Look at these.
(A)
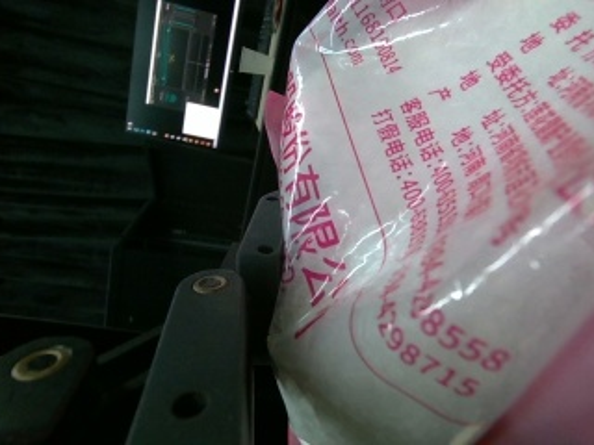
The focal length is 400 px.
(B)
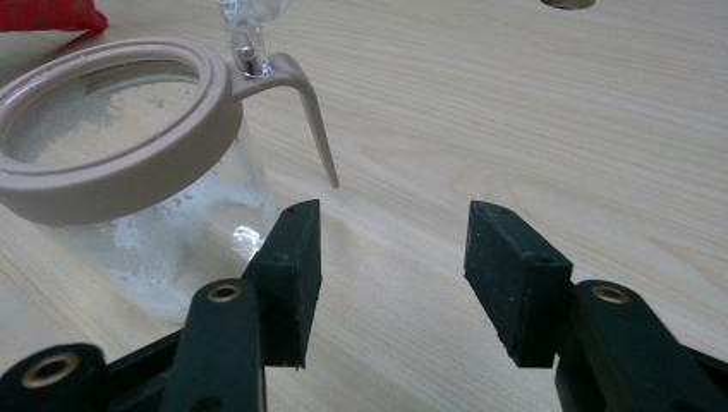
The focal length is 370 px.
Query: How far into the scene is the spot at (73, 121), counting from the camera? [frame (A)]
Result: about 2.12 metres
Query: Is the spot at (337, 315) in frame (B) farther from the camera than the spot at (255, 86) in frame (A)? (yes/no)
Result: no
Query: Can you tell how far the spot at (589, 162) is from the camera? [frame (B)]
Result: about 0.21 metres
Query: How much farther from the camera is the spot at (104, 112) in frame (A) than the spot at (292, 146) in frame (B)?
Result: 1.88 metres
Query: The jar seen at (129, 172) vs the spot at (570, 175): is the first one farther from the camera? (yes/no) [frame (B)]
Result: no
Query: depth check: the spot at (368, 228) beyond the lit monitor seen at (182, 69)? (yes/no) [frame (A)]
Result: no
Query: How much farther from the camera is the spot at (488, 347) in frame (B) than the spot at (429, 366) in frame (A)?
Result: 0.09 metres
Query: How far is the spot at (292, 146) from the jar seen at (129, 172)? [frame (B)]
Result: about 0.14 metres
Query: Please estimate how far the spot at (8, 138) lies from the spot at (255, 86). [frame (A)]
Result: about 1.39 metres
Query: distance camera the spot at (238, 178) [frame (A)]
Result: about 2.00 metres
